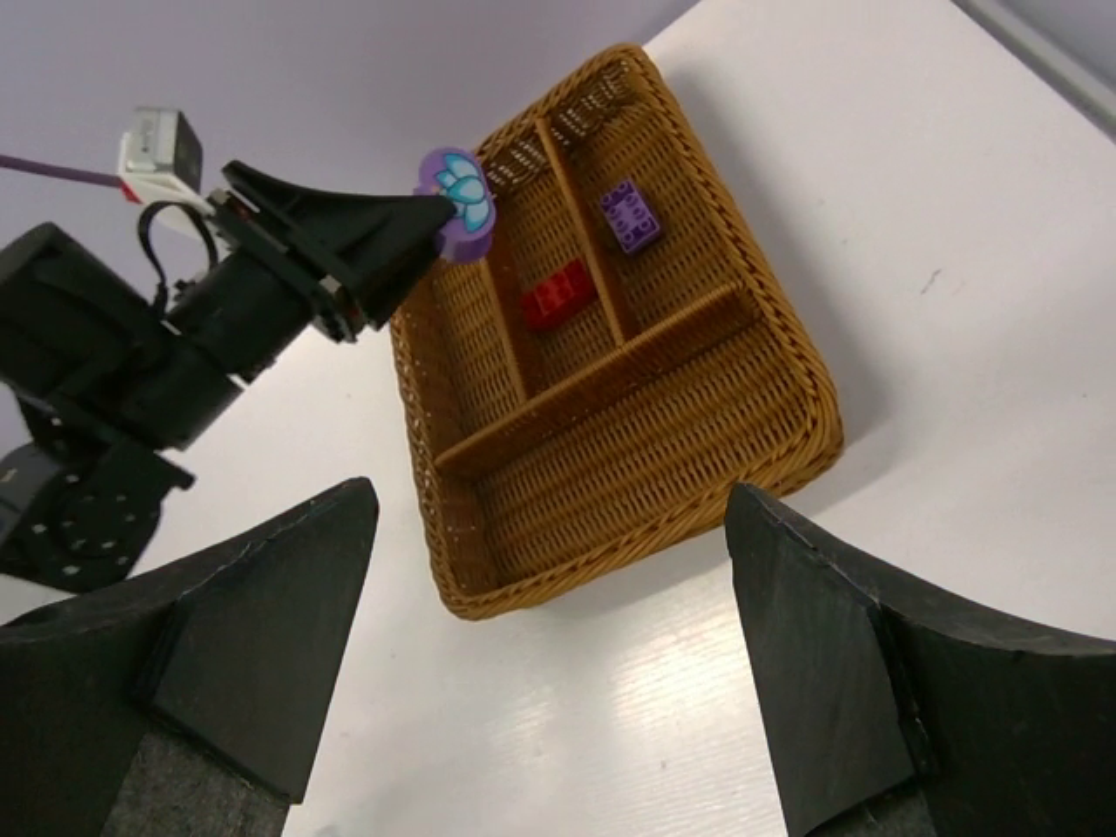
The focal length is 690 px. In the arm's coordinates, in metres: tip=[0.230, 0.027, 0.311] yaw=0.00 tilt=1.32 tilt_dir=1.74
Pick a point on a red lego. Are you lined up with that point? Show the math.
Red lego: at (567, 292)
Going straight down, the gripper lands at: (862, 621)
Gap right in the picture ~ -0.177 m
Gap up in the picture ~ 0.259 m
Picture right, in the arm's axes = (cos(yaw), sin(yaw)) = (cos(0.00), sin(0.00)) = (1.000, 0.000)
Picture up, in the arm's axes = (-sin(yaw), cos(yaw)) = (0.000, 1.000)
Move = gap right * picture right + gap up * picture up = -0.177 * (1.000, 0.000) + 0.259 * (0.000, 1.000) = (-0.177, 0.259) m
Goal = tip + move = (0.230, 0.027) + (-0.177, 0.259) = (0.053, 0.286) m
Length of the move = sqrt((-0.177)**2 + 0.259**2) = 0.314 m
Lined up (within 0.02 m)? 0.314 >= 0.02, so no
